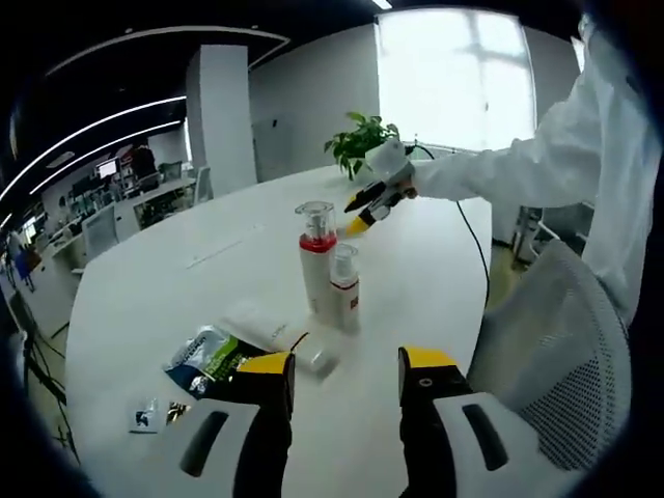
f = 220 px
The point at x=390, y=248 and the point at x=245, y=120: which one is nearer to the camera?
(a) the point at x=390, y=248
(b) the point at x=245, y=120
Answer:
(a) the point at x=390, y=248
Compared with the point at x=232, y=165, is the point at x=404, y=73 closer to the camera?
(a) No
(b) Yes
Answer:
(b) Yes
Could you estimate how far the point at x=257, y=157 is from the camera?
(a) 12 feet
(b) 7 feet
(c) 2 feet
(d) 4 feet
Answer:
(a) 12 feet
What's nearer the camera in this picture, the point at x=272, y=220 or the point at x=361, y=434?
(a) the point at x=361, y=434
(b) the point at x=272, y=220
Answer:
(a) the point at x=361, y=434
